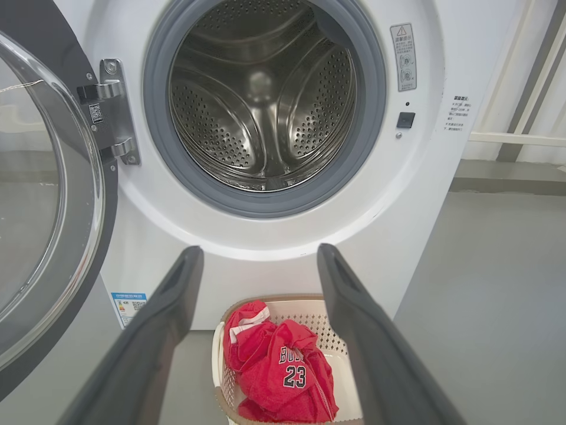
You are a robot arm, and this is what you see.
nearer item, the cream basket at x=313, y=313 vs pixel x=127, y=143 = Pixel x=127, y=143.
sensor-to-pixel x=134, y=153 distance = 428 mm.
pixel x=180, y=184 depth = 465 mm.
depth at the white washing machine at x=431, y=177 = 475 mm.
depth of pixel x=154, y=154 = 437 mm.
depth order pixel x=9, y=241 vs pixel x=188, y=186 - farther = Pixel x=188, y=186.
